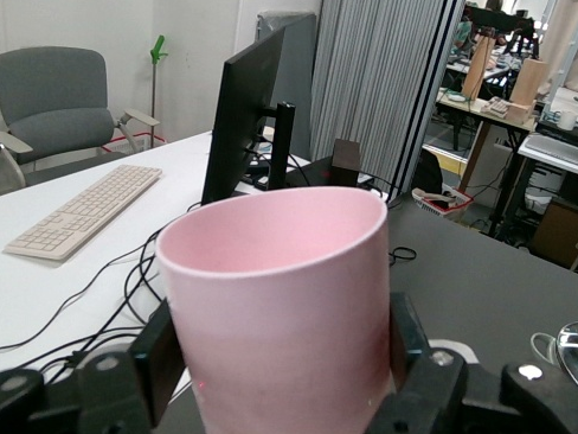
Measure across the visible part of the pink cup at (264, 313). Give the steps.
Actual size ≈ 6.1 cm
Endpoints: (172, 316), (389, 311)
Size in pixels = sqrt((389 - 172)^2 + (316 - 311)^2) = 217 px
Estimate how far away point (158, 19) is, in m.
2.59
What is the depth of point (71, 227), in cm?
99.9
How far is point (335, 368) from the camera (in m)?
0.12
